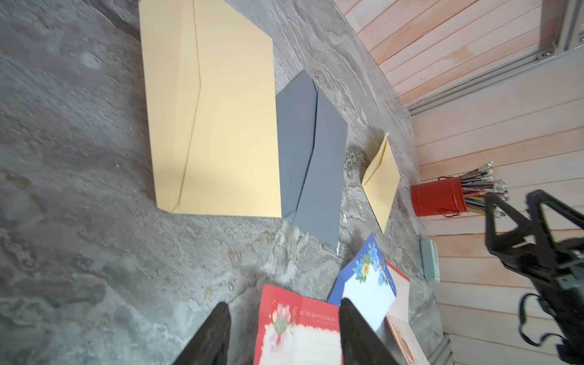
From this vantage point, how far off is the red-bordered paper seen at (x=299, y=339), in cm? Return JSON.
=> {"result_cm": 21.4}
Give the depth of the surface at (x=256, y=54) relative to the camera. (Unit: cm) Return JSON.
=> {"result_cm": 25.5}
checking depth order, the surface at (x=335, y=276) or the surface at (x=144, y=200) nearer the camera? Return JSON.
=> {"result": "surface at (x=144, y=200)"}
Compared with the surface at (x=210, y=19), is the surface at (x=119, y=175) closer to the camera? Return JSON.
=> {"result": true}
